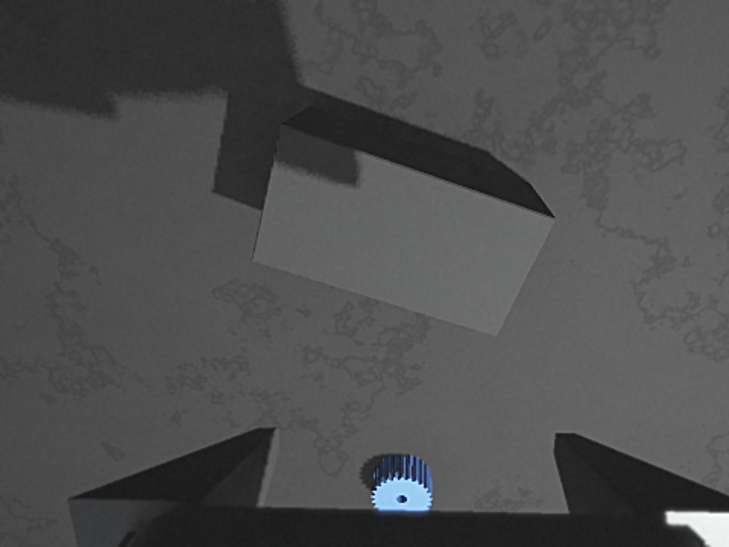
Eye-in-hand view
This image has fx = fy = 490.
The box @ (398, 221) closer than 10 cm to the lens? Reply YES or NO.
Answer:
NO
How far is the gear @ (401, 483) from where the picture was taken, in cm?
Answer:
~34.5 cm
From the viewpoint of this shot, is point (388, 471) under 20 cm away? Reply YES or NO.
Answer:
NO
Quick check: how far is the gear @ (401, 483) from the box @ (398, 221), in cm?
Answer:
~21.4 cm
